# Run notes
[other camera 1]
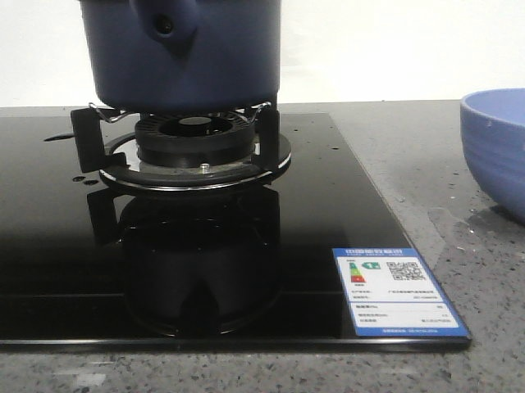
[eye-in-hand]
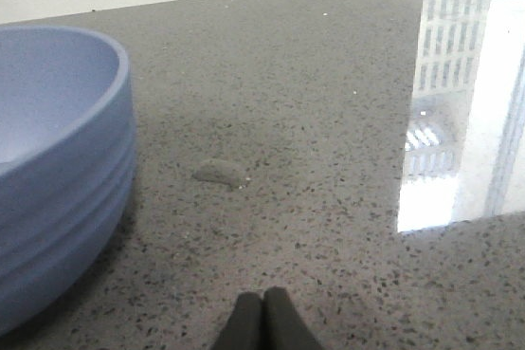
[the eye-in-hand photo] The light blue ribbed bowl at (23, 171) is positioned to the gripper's left.
